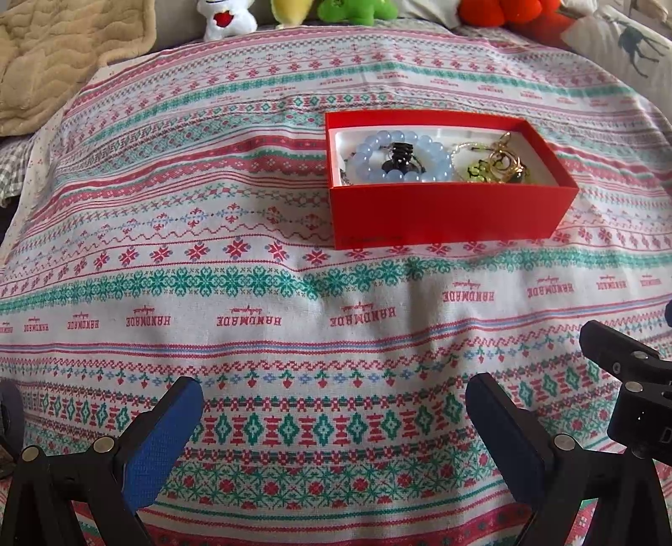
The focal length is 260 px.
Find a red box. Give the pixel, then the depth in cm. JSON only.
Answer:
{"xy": [444, 214], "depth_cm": 18.7}

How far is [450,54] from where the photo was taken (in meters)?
0.343

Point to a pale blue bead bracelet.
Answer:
(370, 166)

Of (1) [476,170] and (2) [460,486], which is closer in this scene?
(2) [460,486]

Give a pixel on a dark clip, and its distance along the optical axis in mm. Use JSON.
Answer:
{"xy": [399, 156], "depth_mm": 187}

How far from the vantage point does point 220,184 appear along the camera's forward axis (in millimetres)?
226

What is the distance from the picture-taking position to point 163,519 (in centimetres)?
11.4

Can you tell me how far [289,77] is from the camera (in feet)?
1.113

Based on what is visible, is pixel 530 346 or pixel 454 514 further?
pixel 530 346

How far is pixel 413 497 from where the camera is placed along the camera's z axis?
0.400 ft

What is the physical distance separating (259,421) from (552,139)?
1.320 feet

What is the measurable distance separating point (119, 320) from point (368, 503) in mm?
194

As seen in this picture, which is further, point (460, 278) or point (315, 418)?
point (460, 278)

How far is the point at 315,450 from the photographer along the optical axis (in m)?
0.140

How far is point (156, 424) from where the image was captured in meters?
0.074

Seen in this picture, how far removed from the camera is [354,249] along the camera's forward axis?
0.215 m

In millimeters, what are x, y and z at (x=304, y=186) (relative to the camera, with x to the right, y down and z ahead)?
(-27, -80, 249)

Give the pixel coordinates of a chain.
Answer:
(502, 161)

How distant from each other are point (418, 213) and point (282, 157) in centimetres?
13.7

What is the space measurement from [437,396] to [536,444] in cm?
9.5

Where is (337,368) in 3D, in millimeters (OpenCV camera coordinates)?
(1, 48, 167)

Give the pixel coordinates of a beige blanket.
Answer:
(63, 55)
